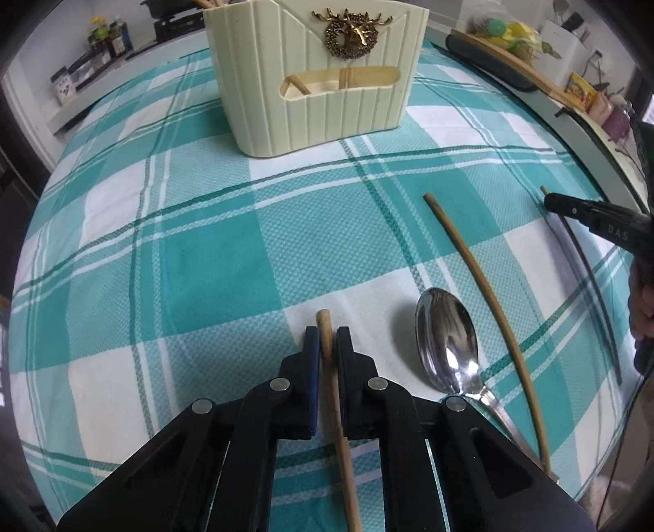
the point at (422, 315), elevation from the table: 1.0 in
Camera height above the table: 4.9 in
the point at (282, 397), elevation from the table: 1.6 in
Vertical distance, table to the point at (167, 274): 0.0 in
